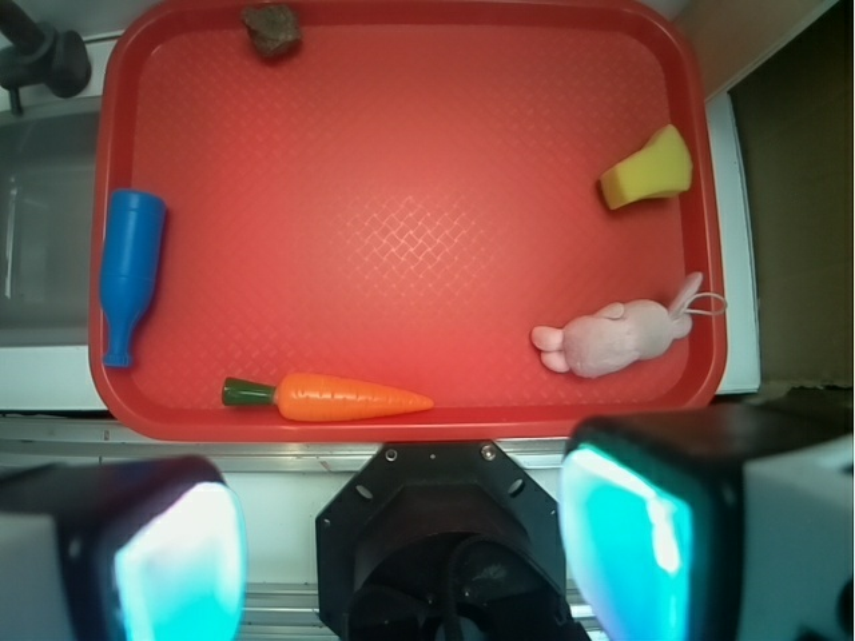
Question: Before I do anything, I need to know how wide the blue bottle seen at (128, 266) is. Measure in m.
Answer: 0.031 meters

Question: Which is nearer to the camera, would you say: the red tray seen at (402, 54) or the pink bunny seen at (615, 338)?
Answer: the pink bunny

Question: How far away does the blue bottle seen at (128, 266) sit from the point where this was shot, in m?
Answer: 0.258 meters

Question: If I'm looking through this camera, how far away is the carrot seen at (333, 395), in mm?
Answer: 264 millimeters

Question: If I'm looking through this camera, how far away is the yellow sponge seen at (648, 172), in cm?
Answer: 26.8 centimeters

